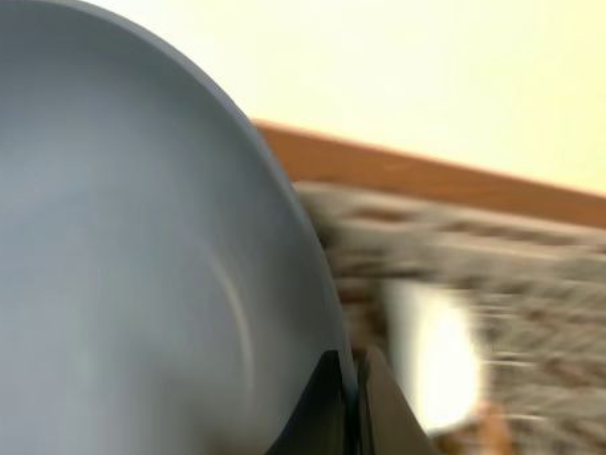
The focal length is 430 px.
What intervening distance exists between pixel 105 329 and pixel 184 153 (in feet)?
0.182

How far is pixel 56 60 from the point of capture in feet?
0.414

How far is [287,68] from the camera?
18.72 inches

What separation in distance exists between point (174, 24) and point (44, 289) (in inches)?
15.31

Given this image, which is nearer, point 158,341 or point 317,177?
point 158,341

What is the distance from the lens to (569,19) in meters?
0.408

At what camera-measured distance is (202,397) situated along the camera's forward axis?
12.3 centimetres

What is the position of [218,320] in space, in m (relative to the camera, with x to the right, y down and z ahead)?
(-0.024, 0.026, 0.124)

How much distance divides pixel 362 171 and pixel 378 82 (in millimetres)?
109

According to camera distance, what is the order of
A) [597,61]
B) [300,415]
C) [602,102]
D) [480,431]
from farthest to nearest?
[602,102] → [597,61] → [480,431] → [300,415]

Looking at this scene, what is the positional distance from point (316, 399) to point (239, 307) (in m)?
0.058

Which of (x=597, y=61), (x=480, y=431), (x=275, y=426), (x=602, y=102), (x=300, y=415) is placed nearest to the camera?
(x=300, y=415)

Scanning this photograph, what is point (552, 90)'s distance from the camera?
1.556ft

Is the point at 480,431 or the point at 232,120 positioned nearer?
the point at 232,120

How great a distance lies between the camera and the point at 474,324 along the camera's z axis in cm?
41.9

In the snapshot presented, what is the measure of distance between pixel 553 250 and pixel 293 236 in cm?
41.4

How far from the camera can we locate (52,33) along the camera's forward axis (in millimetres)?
124

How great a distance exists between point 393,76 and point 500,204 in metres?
0.229

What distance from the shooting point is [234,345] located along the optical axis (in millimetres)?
123

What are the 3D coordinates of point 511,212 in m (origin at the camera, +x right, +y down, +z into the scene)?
(0.277, -0.019, 0.551)

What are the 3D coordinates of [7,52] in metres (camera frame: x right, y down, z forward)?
(-0.081, -0.048, 0.125)

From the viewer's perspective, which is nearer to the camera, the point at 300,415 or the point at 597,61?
the point at 300,415

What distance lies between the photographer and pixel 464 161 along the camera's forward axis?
57.0cm
